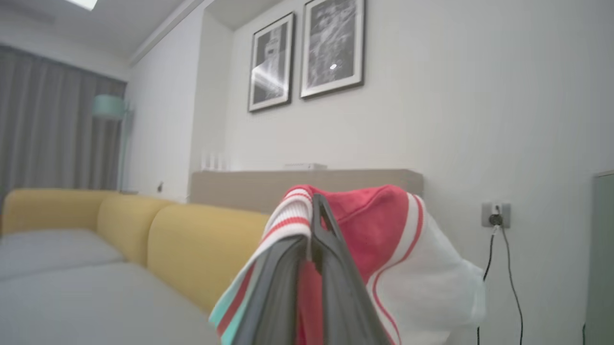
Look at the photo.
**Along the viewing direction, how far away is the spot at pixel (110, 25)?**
~241.1 cm

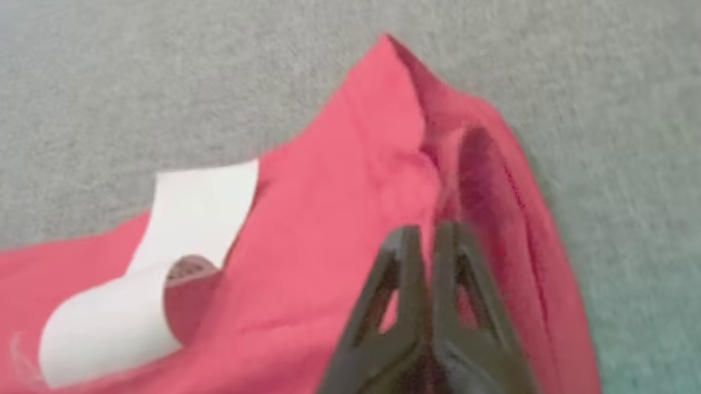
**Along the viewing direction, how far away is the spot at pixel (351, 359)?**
~7.7 cm

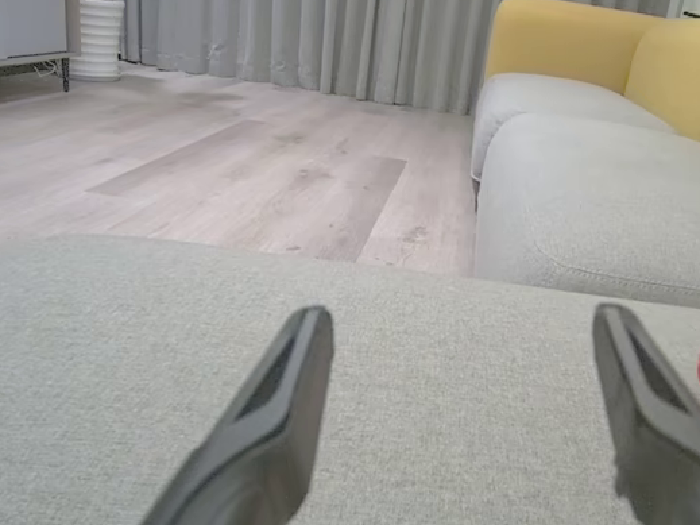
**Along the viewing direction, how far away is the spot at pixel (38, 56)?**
~273.9 cm

